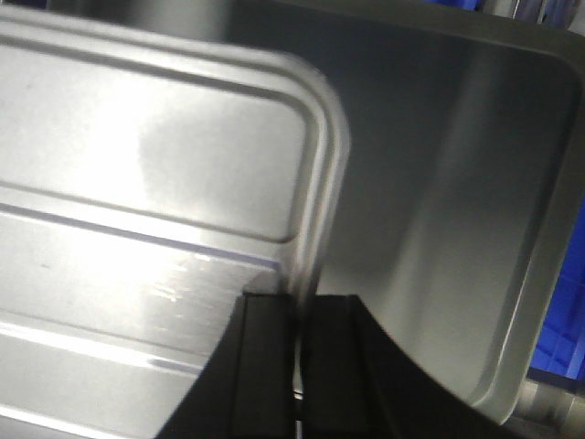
| nearer the camera, pixel column 145, row 271 or pixel column 213, row 381 | pixel column 213, row 381 |
| pixel column 217, row 314 to pixel column 145, row 271 dist (m) | 0.023 |
| extra camera distance pixel column 490, row 151 compared to pixel column 239, row 152 (m) | 0.162 |
| 3D distance between pixel column 34, row 103 and pixel column 213, row 381 (m) | 0.085 |
| pixel column 34, row 103 depth from viewpoint (m) | 0.116 |
